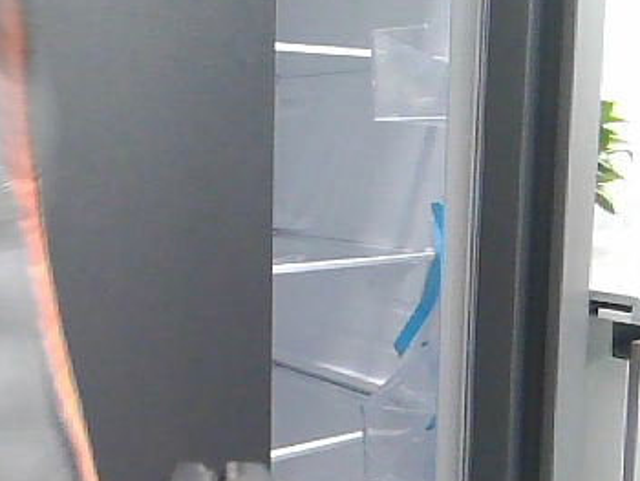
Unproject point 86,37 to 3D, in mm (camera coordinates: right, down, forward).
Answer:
(-147, -129, 564)

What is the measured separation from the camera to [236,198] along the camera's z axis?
0.658 m

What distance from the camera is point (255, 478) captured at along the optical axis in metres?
0.105

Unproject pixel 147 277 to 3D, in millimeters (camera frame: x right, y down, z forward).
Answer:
(-120, 25, 617)

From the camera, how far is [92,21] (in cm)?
56.8

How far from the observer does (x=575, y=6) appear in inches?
32.65

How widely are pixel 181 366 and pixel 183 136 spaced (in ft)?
0.540

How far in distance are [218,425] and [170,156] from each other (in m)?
0.208

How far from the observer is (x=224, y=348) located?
0.661 m

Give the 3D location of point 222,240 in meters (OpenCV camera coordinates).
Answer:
(-0.071, 0.000, 0.656)

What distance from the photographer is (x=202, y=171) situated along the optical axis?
63.6cm

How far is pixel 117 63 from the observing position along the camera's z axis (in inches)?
23.08

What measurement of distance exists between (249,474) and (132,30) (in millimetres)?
527

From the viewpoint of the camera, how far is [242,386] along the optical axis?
677 millimetres

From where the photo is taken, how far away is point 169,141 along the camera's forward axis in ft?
2.025
